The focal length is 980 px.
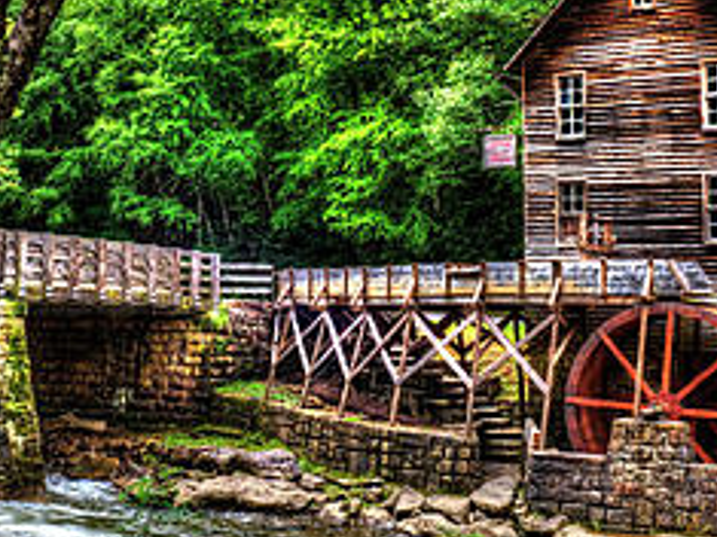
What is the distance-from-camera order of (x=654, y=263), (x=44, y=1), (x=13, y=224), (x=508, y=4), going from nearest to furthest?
(x=44, y=1) < (x=654, y=263) < (x=508, y=4) < (x=13, y=224)

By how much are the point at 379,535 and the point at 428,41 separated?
1578 cm

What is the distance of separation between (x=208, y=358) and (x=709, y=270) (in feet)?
39.9

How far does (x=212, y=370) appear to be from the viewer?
25.1m

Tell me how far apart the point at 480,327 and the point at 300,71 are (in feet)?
39.3

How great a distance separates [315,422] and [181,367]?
4974 millimetres

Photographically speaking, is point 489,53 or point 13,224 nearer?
point 489,53

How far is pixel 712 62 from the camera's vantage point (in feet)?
68.0

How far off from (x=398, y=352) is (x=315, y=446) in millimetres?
3817

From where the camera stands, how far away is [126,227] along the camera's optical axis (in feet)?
113

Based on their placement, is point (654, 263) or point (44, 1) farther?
point (654, 263)

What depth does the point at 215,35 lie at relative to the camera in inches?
1269

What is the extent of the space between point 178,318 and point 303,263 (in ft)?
27.0

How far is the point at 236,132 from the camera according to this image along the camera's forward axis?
31.2m

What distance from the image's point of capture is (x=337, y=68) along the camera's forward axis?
2899 centimetres

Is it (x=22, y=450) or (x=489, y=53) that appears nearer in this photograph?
(x=22, y=450)

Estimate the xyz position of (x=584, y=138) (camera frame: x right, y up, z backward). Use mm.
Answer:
(4961, 2834, -22065)

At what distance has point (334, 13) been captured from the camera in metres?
9.09

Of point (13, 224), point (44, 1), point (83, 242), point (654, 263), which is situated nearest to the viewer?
point (44, 1)

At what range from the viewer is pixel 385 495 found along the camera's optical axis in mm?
18706

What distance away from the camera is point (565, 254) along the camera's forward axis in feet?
72.6

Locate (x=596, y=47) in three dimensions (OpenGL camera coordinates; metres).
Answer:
(5.18, 4.81, -21.96)

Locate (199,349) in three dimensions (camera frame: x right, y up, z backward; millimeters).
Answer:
(-4075, -2088, -24980)
